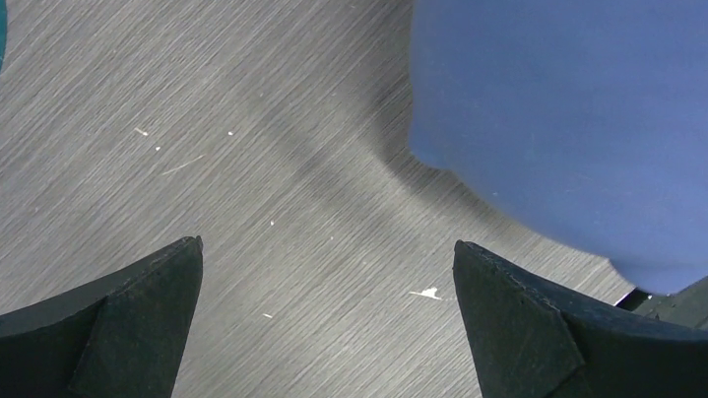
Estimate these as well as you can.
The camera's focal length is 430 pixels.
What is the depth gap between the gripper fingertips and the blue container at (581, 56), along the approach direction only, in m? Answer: approx. 0.032m
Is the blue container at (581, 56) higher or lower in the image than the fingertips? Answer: higher
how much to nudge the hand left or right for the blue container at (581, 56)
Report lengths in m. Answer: right by 0.077m
